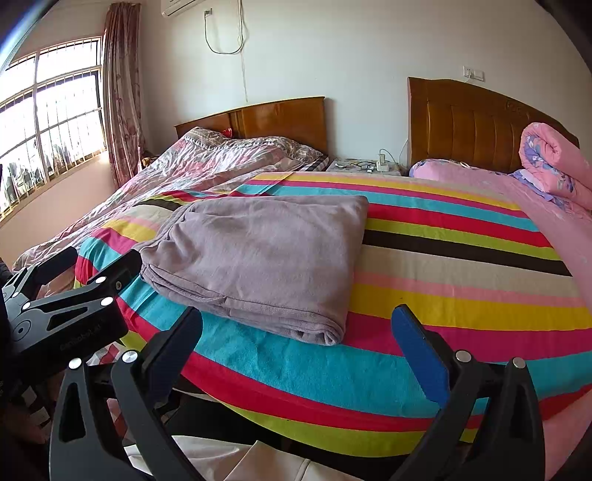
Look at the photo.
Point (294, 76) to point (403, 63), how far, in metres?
0.824 metres
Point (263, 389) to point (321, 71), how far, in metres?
1.809 metres
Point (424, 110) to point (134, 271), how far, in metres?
1.647 metres
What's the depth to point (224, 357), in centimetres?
20.3 centimetres
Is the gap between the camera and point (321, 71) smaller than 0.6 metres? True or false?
false
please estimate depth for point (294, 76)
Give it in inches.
54.5 inches
